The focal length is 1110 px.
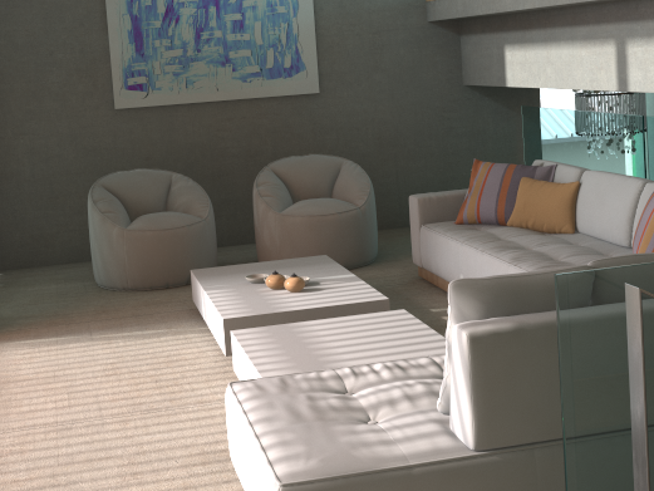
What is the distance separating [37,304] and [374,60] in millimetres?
3604

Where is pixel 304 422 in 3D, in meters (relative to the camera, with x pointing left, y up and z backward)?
(0.07, -0.57, -3.67)

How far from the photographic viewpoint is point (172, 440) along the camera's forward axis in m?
4.78

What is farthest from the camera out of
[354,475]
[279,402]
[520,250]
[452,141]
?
[452,141]

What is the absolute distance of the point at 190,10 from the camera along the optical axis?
8.98m

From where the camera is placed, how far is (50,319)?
7.15 metres

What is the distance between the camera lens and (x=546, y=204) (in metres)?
6.81

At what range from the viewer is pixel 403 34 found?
948cm

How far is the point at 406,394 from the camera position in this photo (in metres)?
3.85

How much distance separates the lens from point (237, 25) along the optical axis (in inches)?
358

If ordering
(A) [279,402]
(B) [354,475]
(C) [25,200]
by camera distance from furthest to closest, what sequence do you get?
1. (C) [25,200]
2. (A) [279,402]
3. (B) [354,475]

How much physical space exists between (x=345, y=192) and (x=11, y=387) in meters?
3.31

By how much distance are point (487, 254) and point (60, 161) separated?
163 inches

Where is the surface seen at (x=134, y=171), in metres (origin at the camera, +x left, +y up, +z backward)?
(1.46, 0.56, -8.40)

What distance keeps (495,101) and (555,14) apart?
2.05m

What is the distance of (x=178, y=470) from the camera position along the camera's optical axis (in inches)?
174

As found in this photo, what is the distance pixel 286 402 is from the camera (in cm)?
384

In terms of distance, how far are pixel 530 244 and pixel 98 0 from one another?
4.32 meters

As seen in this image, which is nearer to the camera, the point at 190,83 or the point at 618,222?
the point at 618,222

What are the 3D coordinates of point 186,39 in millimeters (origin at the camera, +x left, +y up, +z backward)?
(1158, 1694, -9011)

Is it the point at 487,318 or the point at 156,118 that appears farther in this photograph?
the point at 156,118

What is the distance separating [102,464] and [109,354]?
67.0 inches

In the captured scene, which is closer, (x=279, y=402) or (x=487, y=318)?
(x=487, y=318)
